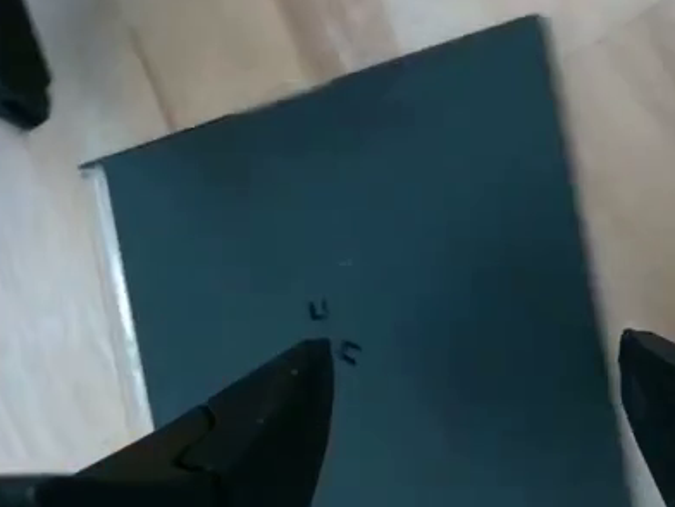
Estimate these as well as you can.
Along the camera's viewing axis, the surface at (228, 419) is 73 mm out.
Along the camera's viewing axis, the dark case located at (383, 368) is 134 mm out.
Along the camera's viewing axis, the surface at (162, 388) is 174 mm out.
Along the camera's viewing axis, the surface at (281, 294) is 148 mm out.
